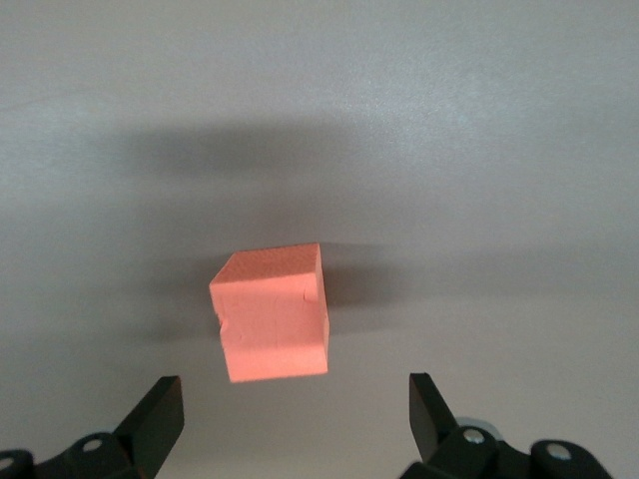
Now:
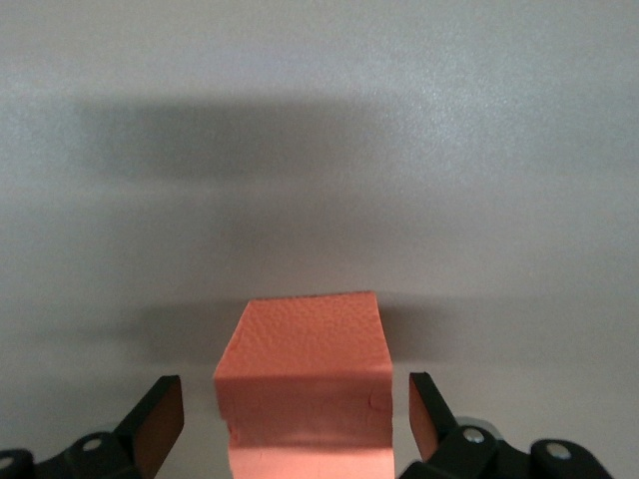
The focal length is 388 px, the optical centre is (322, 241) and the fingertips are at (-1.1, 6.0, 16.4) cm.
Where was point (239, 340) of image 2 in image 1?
[226, 270]
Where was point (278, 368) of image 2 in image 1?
[251, 279]
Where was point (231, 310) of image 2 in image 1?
[221, 259]
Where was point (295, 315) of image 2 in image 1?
[263, 257]
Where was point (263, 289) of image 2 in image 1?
[244, 246]
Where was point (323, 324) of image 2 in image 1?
[281, 260]
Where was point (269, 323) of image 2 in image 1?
[246, 262]
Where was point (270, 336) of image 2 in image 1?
[245, 267]
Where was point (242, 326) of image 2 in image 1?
[228, 264]
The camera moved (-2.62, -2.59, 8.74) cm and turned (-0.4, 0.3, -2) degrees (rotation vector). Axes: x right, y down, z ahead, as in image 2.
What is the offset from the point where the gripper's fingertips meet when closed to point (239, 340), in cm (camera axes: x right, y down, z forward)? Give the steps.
In image 1: (226, 270)
Lens distortion: small
With the camera's turn undone = (226, 270) rotated by (0.4, -0.3, 2) degrees = (223, 264)
Shift in y = 264 - 340 = -76 px
Pixels from centre = 264 - 241 = 23 px
Depth = (focal length × move down - pixels from centre × move ahead) / shift = (388 × (-2.59) - 23 × 8.74) / (-76) = (-1004.92 - 201.02) / (-76) = -1205.94 / (-76) = 15.9 cm
Right of the camera = (x - centre x) × depth / focal length = (239 - 322) × 15.9 / 388 = -3.4 cm
Down from the camera = (y - centre y) × depth / focal length = (340 - 241) × 15.9 / 388 = 4.1 cm
From the fingertips = (right, down, depth) - fingertips = (-3.4, 4.1, 15.9) - (-1.1, 6.0, 16.4) = (-2.3, -1.9, -0.5) cm
Between the fingers? no
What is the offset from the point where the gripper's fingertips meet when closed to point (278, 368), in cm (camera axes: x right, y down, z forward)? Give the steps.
In image 1: (251, 279)
Lens distortion: small
With the camera's turn undone = (251, 279) rotated by (0.4, -0.3, 2) degrees = (248, 274)
Shift in y = 274 - 368 = -94 px
Pixels from centre = 274 - 241 = 33 px
Depth = (focal length × move down - pixels from centre × move ahead) / shift = (388 × (-2.59) - 33 × 8.74) / (-94) = (-1004.92 - 288.42) / (-94) = -1293.34 / (-94) = 13.8 cm
Right of the camera = (x - centre x) × depth / focal length = (278 - 322) × 13.8 / 388 = -1.6 cm
Down from the camera = (y - centre y) × depth / focal length = (368 - 241) × 13.8 / 388 = 4.5 cm
From the fingertips = (right, down, depth) - fingertips = (-1.6, 4.5, 13.8) - (-1.1, 6.0, 16.4) = (-0.5, -1.5, -2.6) cm
Between the fingers? maybe
